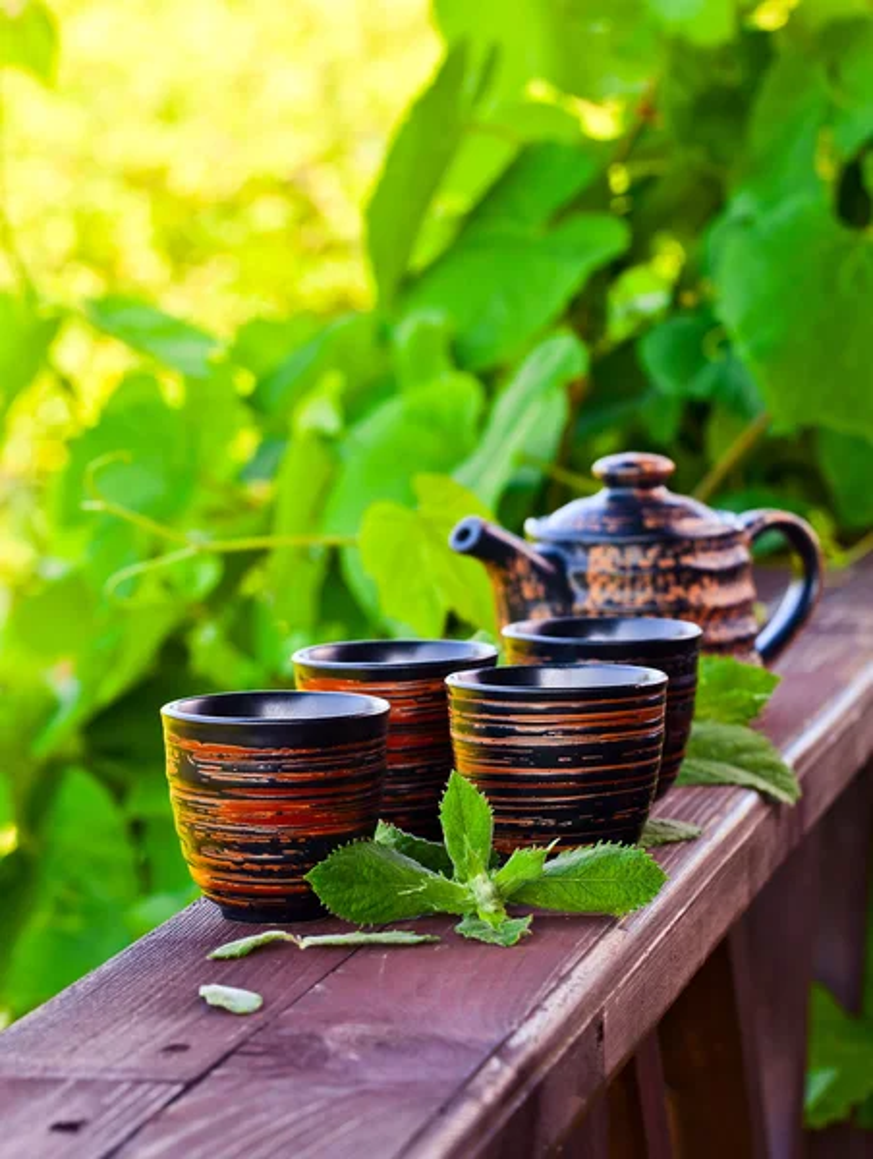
(1) Which one is closer to the lens, the earthenware pottery at pixel (x=647, y=561) or the mint sprig at pixel (x=478, y=877), in this image?
Solution: mint sprig
(2) I'm trying to tell which is farther from the camera, the glazed cup rim at pixel (x=279, y=721) or the broad green leaf at pixel (x=416, y=170).
Solution: broad green leaf
(3) Estimate how far from the lens the teapot lid is. Report lengths in mm. No need to be exact.
Solution: 1026
(4) Can you tell how far the spot at (x=143, y=777) is from the camera (mm)? No need to be exact.
Solution: 1552
